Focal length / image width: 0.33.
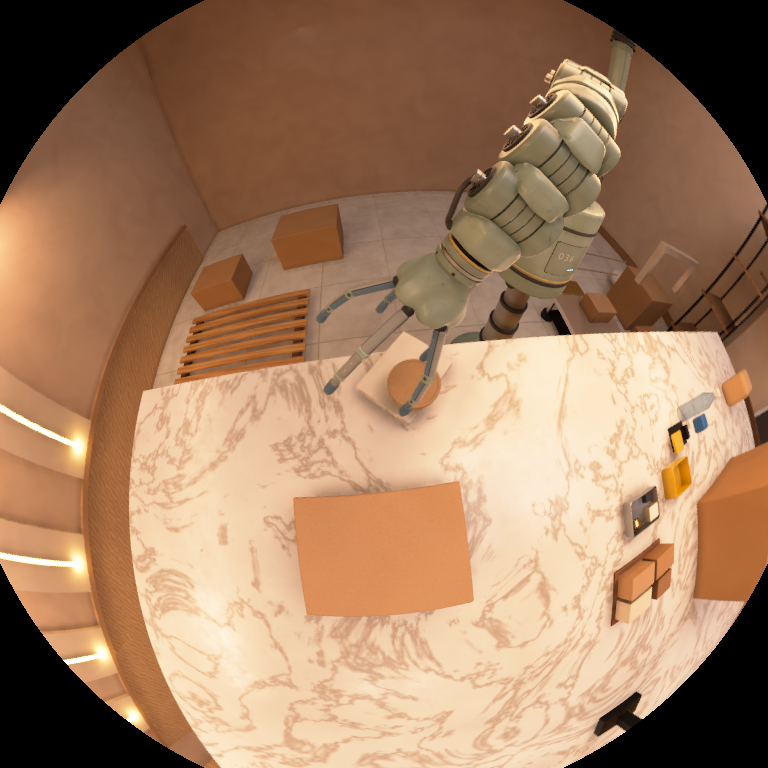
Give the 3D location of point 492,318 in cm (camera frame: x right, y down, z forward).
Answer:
(47.4, -28.6, 102.3)

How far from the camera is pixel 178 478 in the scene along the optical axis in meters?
0.488

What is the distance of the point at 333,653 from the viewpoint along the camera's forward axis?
315mm

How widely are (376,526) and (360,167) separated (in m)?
3.679

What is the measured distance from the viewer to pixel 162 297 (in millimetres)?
1860

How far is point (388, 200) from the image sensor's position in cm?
272.4

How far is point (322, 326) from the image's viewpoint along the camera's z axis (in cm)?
185.3

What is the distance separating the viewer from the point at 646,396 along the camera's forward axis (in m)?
0.506

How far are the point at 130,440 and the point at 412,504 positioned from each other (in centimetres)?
243.5

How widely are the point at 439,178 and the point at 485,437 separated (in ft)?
12.068

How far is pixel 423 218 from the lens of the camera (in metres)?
2.475

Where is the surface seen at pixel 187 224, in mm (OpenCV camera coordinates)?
(-2500, -2029, 2109)

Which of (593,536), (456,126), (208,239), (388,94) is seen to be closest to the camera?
(593,536)

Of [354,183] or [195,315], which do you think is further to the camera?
[354,183]

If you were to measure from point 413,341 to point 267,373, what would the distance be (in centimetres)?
37.2

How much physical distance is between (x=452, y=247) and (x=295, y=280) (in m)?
2.245

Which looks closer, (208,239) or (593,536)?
(593,536)

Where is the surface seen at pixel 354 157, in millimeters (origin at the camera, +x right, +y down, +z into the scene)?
(-371, -2848, 2306)

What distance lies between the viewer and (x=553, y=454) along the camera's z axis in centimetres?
47.7

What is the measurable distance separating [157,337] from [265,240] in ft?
5.461

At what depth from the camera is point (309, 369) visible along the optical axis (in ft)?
1.966

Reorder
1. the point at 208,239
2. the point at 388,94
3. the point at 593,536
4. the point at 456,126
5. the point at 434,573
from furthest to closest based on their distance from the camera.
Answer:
1. the point at 208,239
2. the point at 456,126
3. the point at 388,94
4. the point at 593,536
5. the point at 434,573

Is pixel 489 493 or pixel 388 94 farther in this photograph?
pixel 388 94
